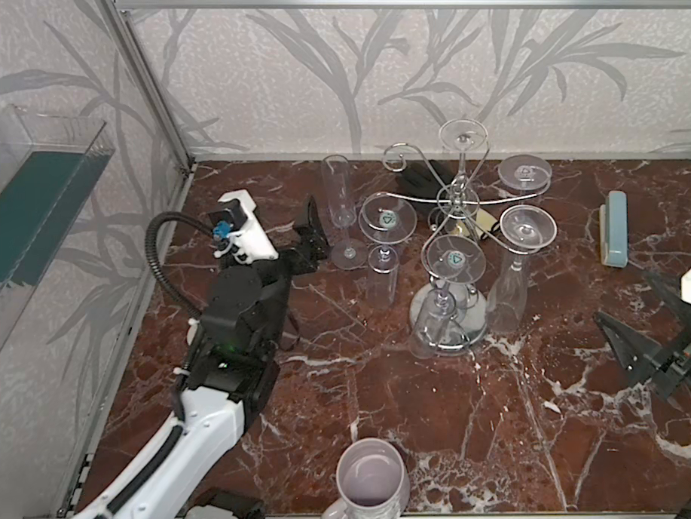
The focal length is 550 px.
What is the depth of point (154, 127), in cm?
115.6
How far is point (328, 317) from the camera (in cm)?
99.3
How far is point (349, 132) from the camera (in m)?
1.230
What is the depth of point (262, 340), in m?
0.624
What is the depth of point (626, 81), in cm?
113.9
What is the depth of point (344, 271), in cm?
105.1
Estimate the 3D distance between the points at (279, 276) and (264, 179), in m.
0.576
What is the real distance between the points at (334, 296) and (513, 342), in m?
0.332
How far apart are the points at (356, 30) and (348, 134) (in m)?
0.260
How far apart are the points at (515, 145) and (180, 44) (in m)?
0.724
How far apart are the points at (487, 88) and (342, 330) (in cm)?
56.6
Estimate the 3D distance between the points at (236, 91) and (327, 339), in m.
0.543
